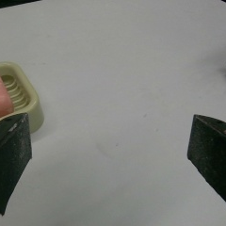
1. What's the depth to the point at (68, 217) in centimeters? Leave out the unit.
16.4
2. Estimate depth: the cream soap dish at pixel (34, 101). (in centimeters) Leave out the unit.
19.1
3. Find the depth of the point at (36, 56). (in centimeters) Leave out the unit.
28.1
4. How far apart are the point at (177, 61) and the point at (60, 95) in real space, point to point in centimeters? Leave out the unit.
18.9
